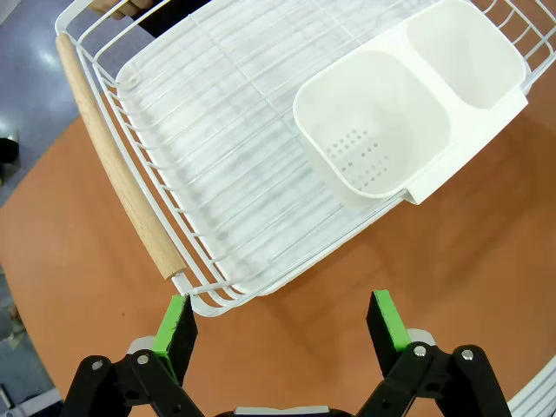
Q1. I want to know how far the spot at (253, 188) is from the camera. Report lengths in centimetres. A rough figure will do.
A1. 30 centimetres

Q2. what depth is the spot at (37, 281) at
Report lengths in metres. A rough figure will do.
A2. 0.33 metres

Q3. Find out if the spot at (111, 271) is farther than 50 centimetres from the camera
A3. No

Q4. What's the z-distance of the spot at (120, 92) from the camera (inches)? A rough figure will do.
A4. 13 inches

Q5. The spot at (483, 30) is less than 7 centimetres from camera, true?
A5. No

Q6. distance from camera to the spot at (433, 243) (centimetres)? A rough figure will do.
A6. 27 centimetres

